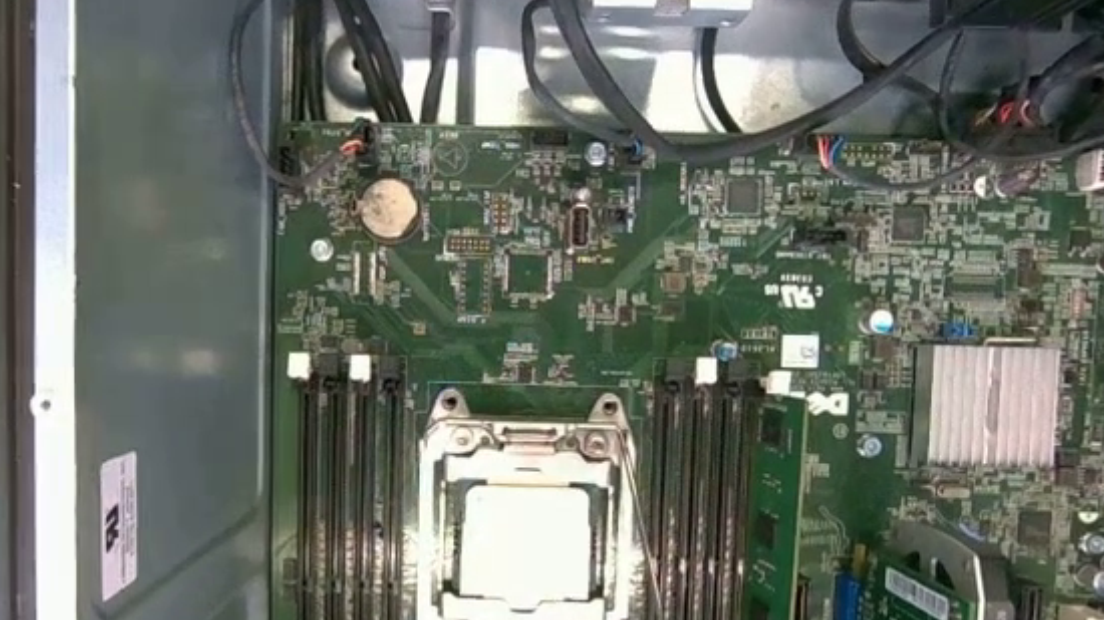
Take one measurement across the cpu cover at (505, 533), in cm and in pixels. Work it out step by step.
Actual size ≈ 8.0 cm
Edge pixels: (418, 530), (642, 539)
Size in the image = √((642 - 418)² + (539 - 530)²) = 224 px
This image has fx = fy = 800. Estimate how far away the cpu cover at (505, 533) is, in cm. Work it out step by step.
Depth = focal length × actual size / size in the image = 800 × 8.0 / 224 = 28.6 cm
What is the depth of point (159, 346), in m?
0.192
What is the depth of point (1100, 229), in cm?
27.6
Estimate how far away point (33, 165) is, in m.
0.130
